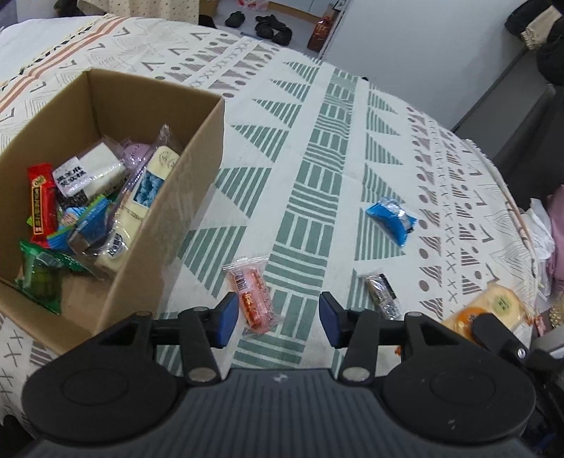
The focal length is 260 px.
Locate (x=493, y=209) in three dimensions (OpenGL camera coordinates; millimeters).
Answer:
(416, 49, -383)

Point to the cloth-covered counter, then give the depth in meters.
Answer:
(317, 148), 0.320 meters

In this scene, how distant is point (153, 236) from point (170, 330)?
2.40 inches

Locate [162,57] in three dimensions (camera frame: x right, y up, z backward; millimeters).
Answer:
(-207, 313, -351)

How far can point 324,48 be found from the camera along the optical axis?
4.252 feet

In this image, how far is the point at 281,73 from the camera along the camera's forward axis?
39.9 cm

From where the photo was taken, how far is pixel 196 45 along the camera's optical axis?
0.396 metres

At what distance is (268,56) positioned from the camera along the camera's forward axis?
1.379 feet

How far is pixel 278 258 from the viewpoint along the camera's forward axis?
232 millimetres

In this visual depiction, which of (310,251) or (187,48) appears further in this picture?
(187,48)

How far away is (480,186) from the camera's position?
0.410 metres

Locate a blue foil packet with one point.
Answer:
(390, 218)

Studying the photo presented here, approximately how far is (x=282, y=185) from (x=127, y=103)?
17.7 centimetres

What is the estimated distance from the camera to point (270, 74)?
1.280 ft

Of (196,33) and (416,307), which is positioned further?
(196,33)

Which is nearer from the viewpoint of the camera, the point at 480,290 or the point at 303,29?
the point at 480,290

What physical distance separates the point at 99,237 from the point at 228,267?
10.5 centimetres

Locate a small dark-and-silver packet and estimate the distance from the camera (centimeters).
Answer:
[382, 294], 22.8 centimeters

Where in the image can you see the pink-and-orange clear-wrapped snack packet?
[252, 296]

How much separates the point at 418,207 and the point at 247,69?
349mm

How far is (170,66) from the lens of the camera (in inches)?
13.41
